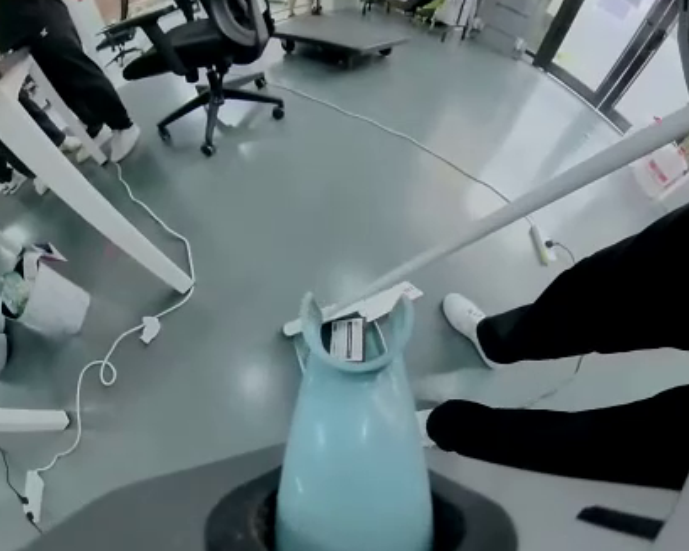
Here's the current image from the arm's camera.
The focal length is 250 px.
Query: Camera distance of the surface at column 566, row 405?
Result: Maybe 0.653 m.
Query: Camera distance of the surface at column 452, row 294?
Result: Maybe 0.803 m.
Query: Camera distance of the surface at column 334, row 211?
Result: Maybe 0.961 m.
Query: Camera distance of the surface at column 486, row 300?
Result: Maybe 0.820 m.
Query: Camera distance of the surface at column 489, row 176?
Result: Maybe 1.100 m.
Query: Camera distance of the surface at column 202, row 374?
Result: Maybe 0.681 m.
